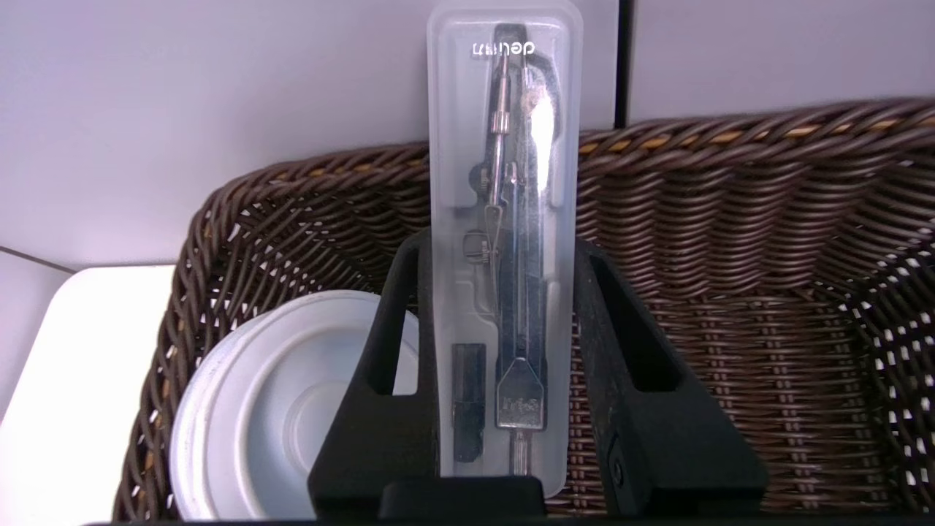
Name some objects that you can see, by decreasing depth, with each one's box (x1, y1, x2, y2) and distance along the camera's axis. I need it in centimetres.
1. brown wicker basket: [114, 99, 935, 520], 19.6 cm
2. white bowl: [169, 291, 419, 520], 15.5 cm

